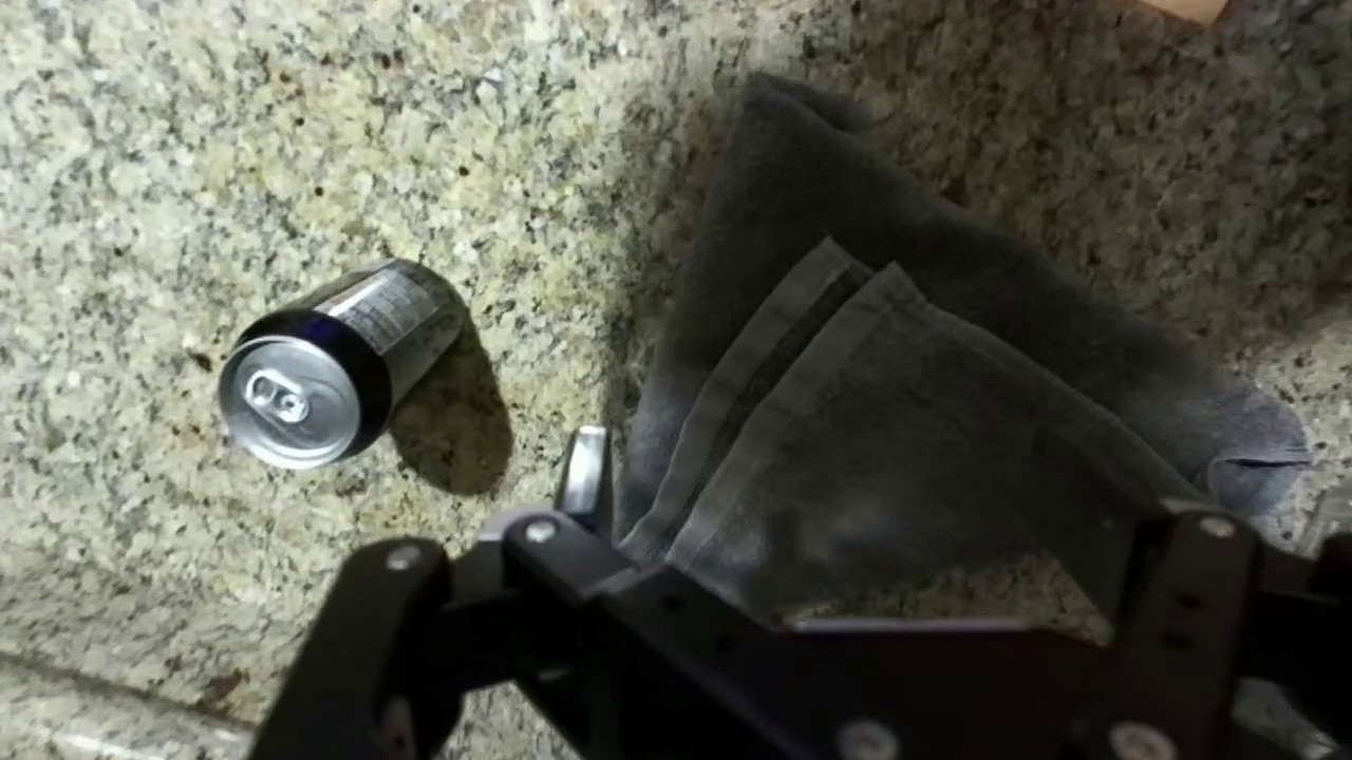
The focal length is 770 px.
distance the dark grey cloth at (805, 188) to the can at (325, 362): 0.219 m.
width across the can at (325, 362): 0.057 m.
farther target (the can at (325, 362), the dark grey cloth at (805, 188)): The dark grey cloth.
